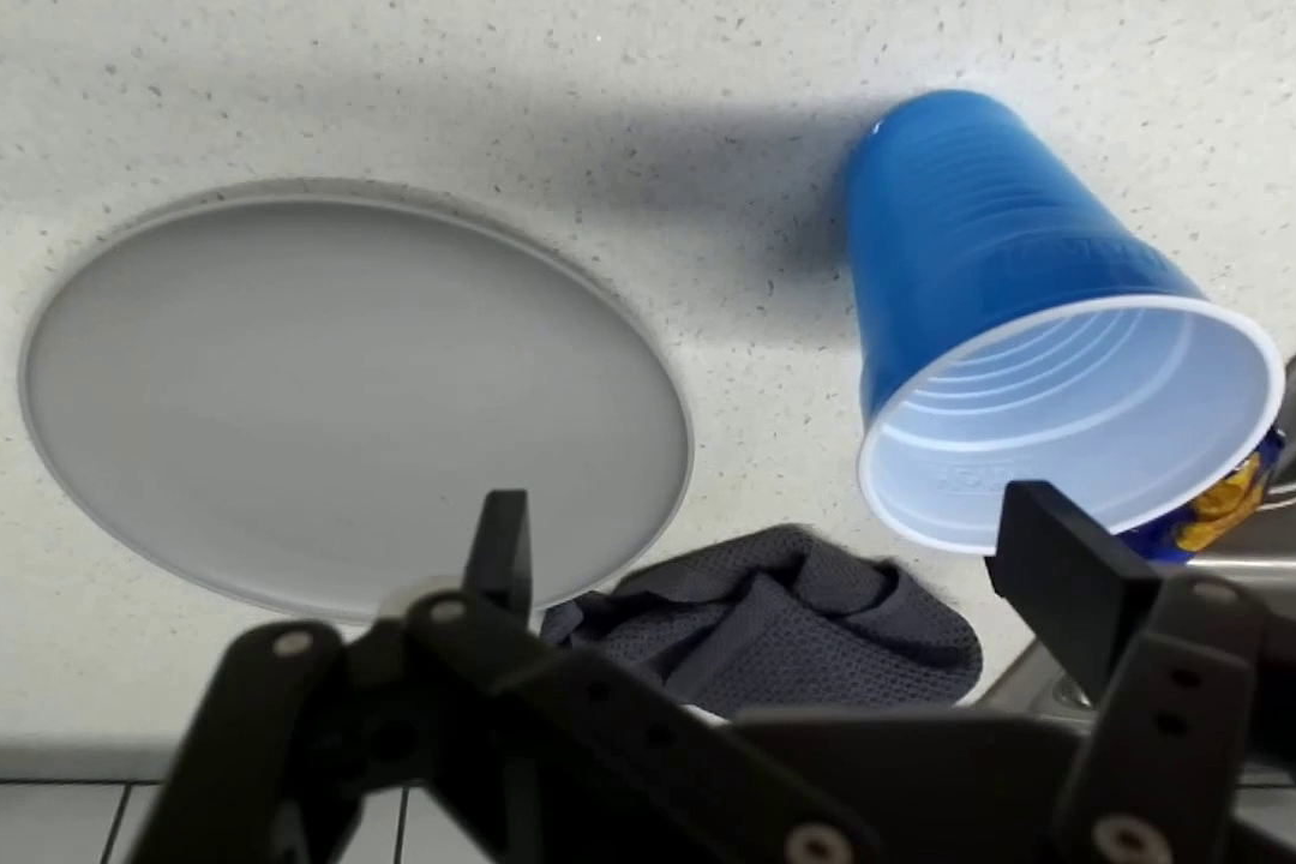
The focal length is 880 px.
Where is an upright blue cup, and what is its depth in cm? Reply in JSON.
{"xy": [964, 228], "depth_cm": 20.9}
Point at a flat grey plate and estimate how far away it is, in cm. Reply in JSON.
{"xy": [340, 397], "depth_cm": 35.3}
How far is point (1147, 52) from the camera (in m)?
0.25
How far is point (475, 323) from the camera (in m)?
0.33
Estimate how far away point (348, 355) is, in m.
0.34
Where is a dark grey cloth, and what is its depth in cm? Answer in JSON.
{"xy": [796, 637], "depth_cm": 43.2}
